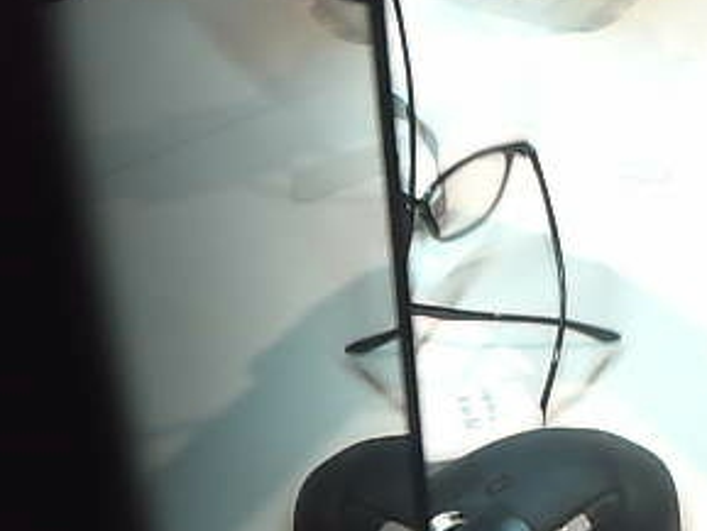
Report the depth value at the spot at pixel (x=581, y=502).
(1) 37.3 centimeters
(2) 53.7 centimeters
(1) 37.3 centimeters
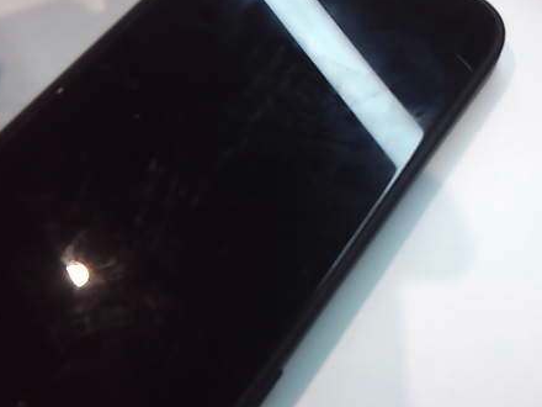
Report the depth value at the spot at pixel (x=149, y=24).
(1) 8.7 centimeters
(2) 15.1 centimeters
(2) 15.1 centimeters
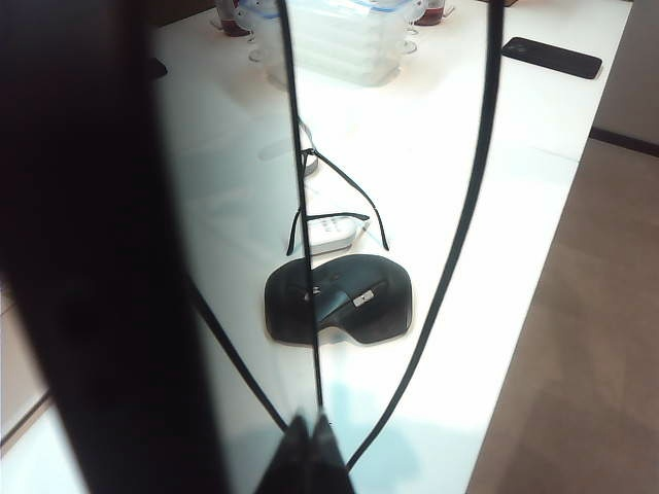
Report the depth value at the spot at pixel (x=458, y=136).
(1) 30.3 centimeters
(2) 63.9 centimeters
(2) 63.9 centimeters
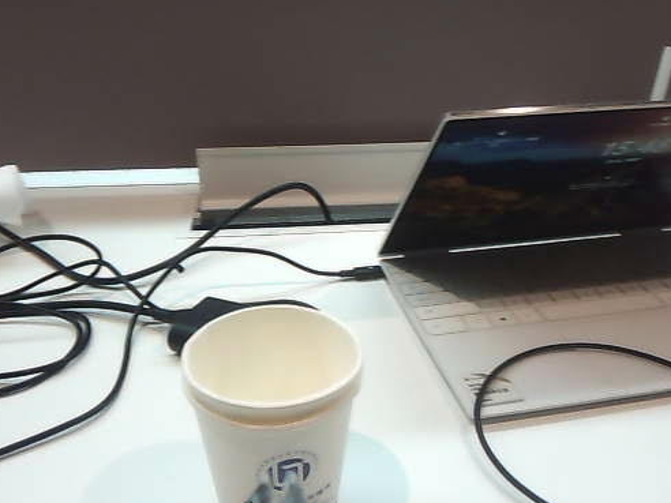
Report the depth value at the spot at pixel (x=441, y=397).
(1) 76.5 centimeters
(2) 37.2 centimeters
(2) 37.2 centimeters
